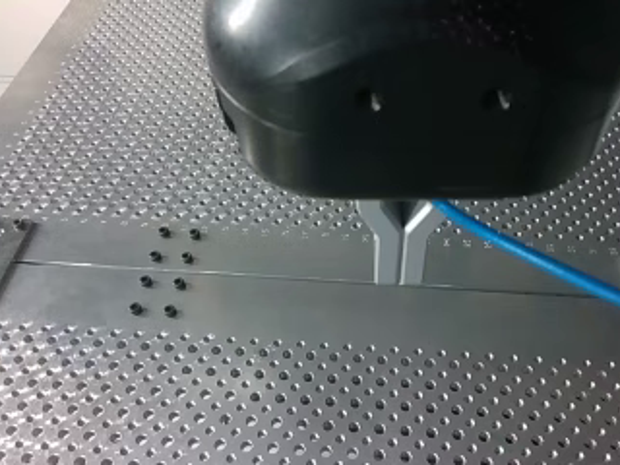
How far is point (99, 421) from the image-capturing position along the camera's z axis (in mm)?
465

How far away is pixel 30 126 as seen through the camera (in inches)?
27.84

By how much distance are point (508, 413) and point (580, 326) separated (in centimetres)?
11.2

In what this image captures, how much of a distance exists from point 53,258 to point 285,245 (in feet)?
0.713

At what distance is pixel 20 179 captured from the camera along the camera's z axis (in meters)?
0.650

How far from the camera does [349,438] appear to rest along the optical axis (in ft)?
1.455

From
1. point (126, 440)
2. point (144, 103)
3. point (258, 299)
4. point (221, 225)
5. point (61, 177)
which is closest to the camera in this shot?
point (126, 440)

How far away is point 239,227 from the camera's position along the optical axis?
23.28 inches

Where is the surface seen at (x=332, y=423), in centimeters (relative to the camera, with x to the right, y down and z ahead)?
(1.7, 14.8, 45.3)

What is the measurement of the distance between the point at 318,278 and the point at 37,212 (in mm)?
296

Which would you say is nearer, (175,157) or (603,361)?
(603,361)

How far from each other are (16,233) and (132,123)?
0.615 ft

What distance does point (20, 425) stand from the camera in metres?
0.467

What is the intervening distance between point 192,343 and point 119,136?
0.297 meters

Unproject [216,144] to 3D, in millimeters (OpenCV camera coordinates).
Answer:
(-105, -99, 676)

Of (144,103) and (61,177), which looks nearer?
(61,177)

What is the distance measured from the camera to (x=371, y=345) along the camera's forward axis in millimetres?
496

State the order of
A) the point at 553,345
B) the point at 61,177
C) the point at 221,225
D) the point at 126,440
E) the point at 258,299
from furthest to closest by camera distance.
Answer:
1. the point at 61,177
2. the point at 221,225
3. the point at 258,299
4. the point at 553,345
5. the point at 126,440

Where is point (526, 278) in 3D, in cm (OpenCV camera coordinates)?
(20.1, 4.2, 53.5)

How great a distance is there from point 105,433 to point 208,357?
94mm

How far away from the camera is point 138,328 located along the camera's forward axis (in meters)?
0.520

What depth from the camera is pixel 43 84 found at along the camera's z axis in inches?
29.94

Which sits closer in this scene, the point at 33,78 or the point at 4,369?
the point at 4,369
